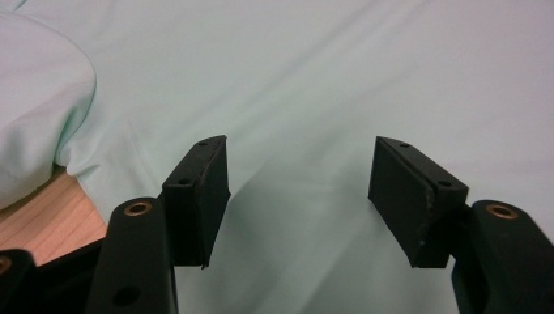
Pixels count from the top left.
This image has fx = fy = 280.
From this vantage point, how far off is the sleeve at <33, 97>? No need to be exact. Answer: About 15 centimeters.
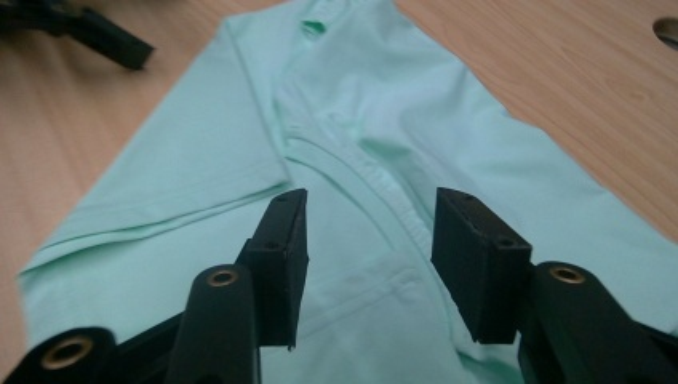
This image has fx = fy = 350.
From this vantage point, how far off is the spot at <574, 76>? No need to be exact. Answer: About 26 centimeters.
